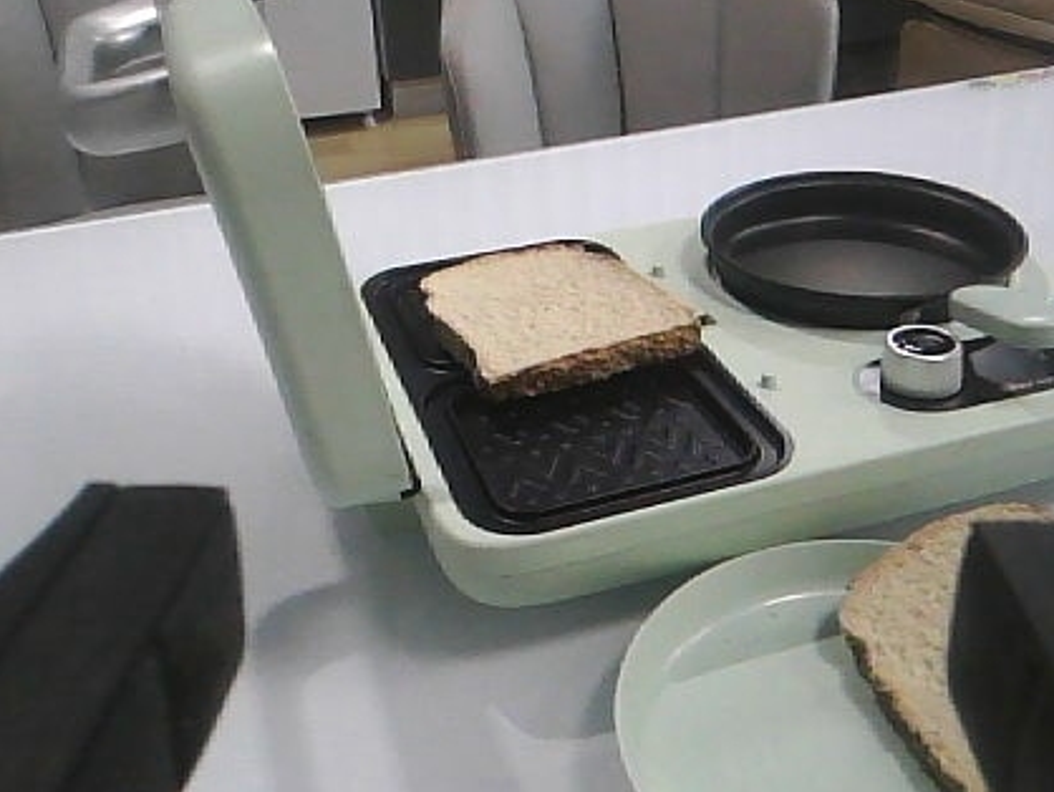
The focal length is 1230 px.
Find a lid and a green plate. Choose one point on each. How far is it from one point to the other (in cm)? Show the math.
Lid: at (228, 81), depth ≈ 35.0 cm
Green plate: at (765, 762), depth ≈ 42.0 cm
Difference across the image ≈ 27.1 cm
Depth difference = 42.0 - 35.0 = 7.0 cm
Straight-line distance = sqrt(difference across the image^2 + depth difference^2) = sqrt(27.1^2 + 7.0^2) = 28.0 cm
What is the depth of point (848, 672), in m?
0.46
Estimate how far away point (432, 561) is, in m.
0.52
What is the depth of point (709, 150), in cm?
98.9
